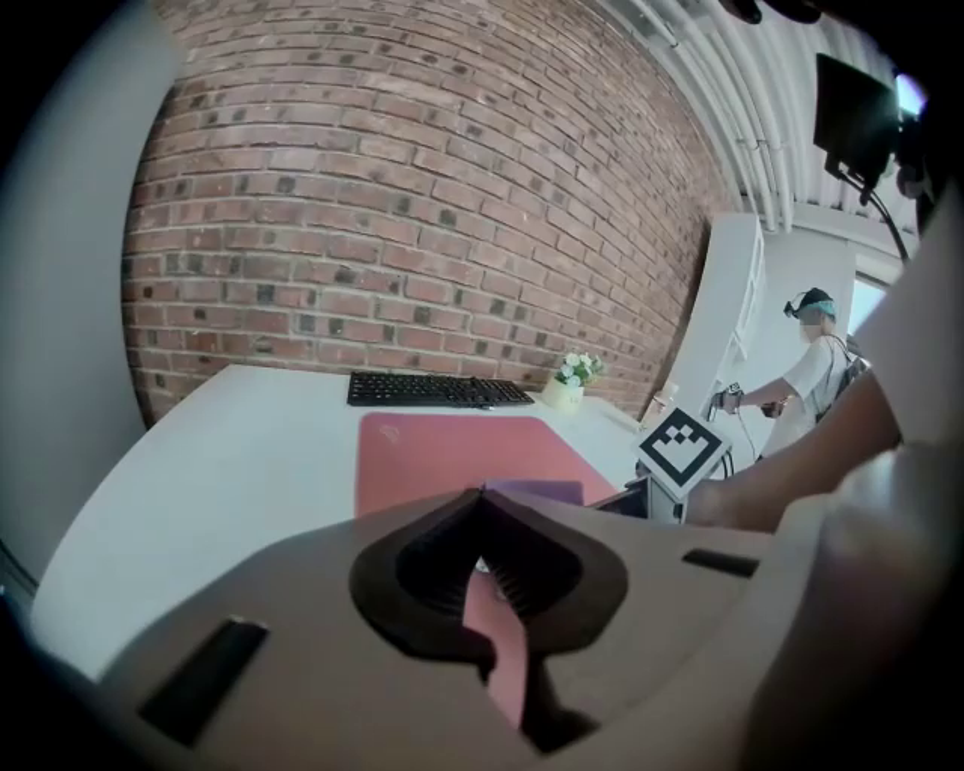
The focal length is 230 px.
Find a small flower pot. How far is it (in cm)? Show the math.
Pixel: (564, 398)
Edges: (542, 391), (580, 402)
Apparent size = sqrt((580 - 542)^2 + (402 - 391)^2) = 40 px
Real size: about 11.8 cm
Distance from the camera = focal length * real size / apparent size = 230 * 11.8 / 40 = 67.8 cm
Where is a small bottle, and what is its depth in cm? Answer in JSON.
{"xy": [660, 402], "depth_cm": 55.3}
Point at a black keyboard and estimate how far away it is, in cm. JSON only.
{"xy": [369, 389], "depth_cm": 43.2}
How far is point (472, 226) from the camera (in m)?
0.48
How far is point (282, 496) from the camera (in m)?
0.19
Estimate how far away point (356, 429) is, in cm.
33.7
